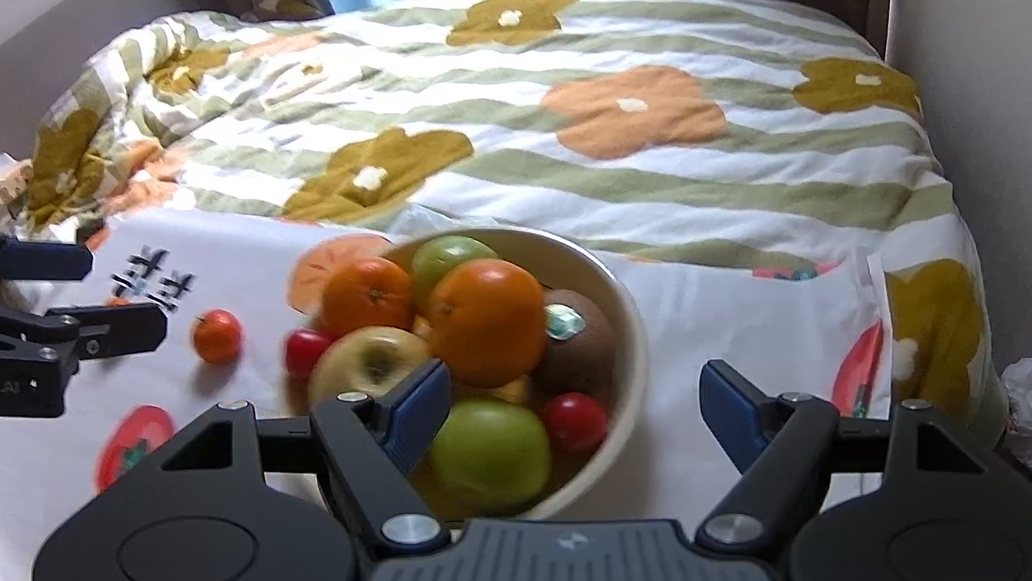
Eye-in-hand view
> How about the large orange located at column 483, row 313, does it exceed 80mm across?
No
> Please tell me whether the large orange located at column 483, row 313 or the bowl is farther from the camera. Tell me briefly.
The bowl is farther.
